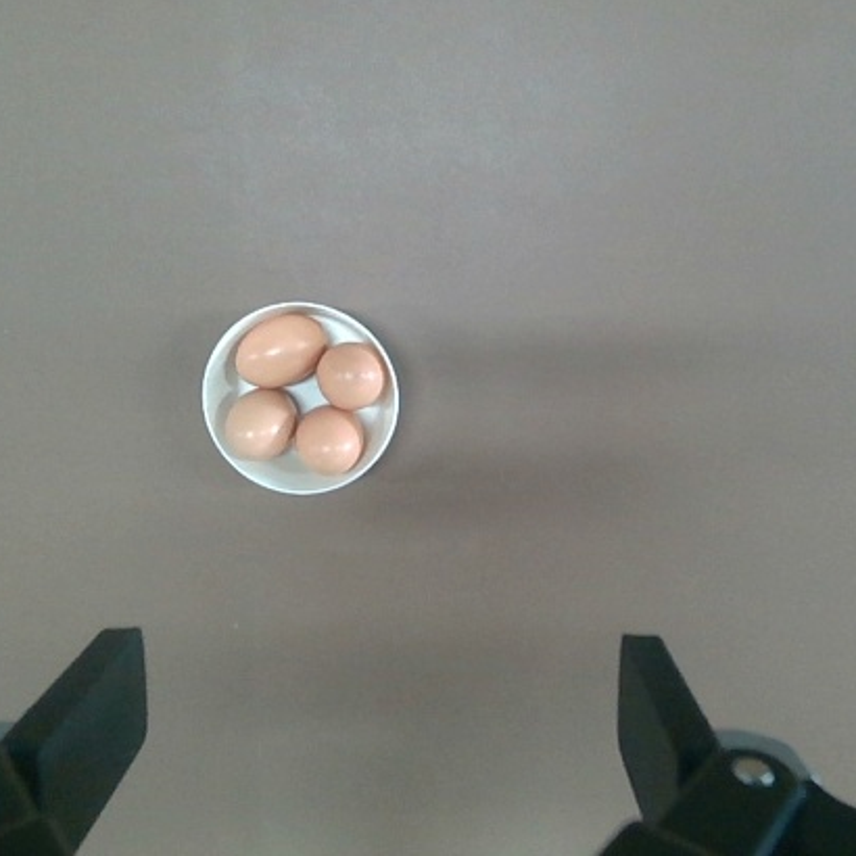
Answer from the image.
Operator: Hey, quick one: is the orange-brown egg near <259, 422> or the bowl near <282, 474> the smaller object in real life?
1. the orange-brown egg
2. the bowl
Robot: 1
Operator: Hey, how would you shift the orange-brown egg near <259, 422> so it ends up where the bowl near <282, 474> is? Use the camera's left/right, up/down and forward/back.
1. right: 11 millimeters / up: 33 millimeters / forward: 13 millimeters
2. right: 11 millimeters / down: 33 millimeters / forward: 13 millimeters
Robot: 2
